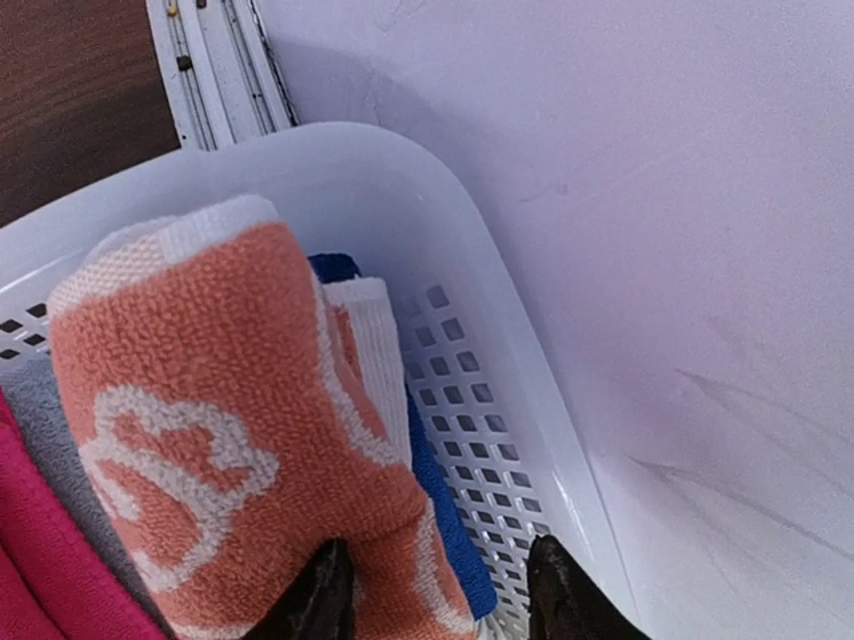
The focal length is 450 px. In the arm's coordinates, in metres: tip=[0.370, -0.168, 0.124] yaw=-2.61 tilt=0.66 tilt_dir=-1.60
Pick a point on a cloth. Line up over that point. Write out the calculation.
Cloth: pixel (230, 434)
Where the gripper would land: (441, 559)
Error right in the picture: about -0.043 m
Error up in the picture: about 0.032 m
Picture right, in the arm's axes = (cos(yaw), sin(yaw)) = (cos(-2.61), sin(-2.61)) = (-0.862, -0.507)
Picture up, in the arm's axes = (-sin(yaw), cos(yaw)) = (0.507, -0.862)
Move = error right * picture right + error up * picture up = -0.043 * (-0.862, -0.507) + 0.032 * (0.507, -0.862) = (0.053, -0.006) m
Goal = tip + move = (0.370, -0.168) + (0.053, -0.006) = (0.423, -0.174) m
Length of the move = sqrt(0.053^2 + (-0.006)^2) = 0.053 m
Lined up already (within 0.02 m)? 0.053 >= 0.02, so no
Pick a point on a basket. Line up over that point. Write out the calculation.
Basket: pixel (360, 192)
Where the gripper would land: (441, 559)
Error right in the picture: about -0.013 m
Error up in the picture: about 0.090 m
Picture right, in the arm's axes = (cos(yaw), sin(yaw)) = (cos(-2.61), sin(-2.61)) = (-0.862, -0.507)
Picture up, in the arm's axes = (-sin(yaw), cos(yaw)) = (0.507, -0.862)
Move = error right * picture right + error up * picture up = -0.013 * (-0.862, -0.507) + 0.090 * (0.507, -0.862) = (0.057, -0.071) m
Goal = tip + move = (0.370, -0.168) + (0.057, -0.071) = (0.427, -0.239) m
Length of the move = sqrt(0.057^2 + (-0.071)^2) = 0.091 m
Lined up already (within 0.02 m)? 0.091 >= 0.02, so no
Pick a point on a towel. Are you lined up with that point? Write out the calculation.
Towel: pixel (55, 463)
Where the gripper would land: (441, 559)
Error right in the picture: about -0.100 m
Error up in the picture: about 0.016 m
Picture right, in the arm's axes = (cos(yaw), sin(yaw)) = (cos(-2.61), sin(-2.61)) = (-0.862, -0.507)
Picture up, in the arm's axes = (-sin(yaw), cos(yaw)) = (0.507, -0.862)
Move = error right * picture right + error up * picture up = -0.100 * (-0.862, -0.507) + 0.016 * (0.507, -0.862) = (0.094, 0.037) m
Goal = tip + move = (0.370, -0.168) + (0.094, 0.037) = (0.464, -0.131) m
Length of the move = sqrt(0.094^2 + 0.037^2) = 0.101 m
Lined up (within 0.02 m)? 0.101 >= 0.02, so no
